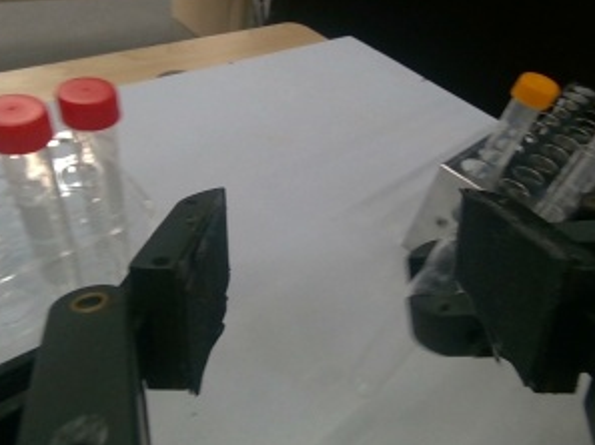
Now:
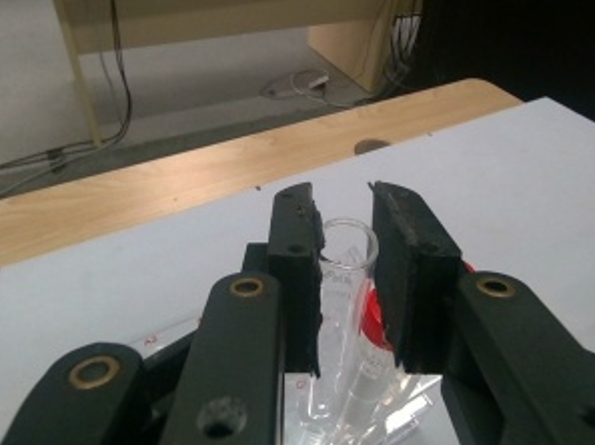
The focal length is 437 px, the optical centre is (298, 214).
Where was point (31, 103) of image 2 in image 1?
out of view
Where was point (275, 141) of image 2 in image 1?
[69, 71]
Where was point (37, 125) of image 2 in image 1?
out of view
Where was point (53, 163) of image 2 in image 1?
out of view
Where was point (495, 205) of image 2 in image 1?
[281, 119]
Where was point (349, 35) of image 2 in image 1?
[211, 4]
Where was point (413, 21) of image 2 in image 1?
out of view
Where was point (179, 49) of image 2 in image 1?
[23, 16]
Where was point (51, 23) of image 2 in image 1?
out of view
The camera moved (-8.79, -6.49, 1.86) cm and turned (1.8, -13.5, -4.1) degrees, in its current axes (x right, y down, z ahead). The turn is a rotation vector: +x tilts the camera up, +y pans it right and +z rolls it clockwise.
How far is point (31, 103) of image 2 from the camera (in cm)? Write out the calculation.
Match in image 1: out of view, so can't triangulate
Estimated depth ≈ 173.3 cm
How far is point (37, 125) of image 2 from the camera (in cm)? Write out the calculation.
Match in image 1: out of view, so can't triangulate
Estimated depth ≈ 162.7 cm
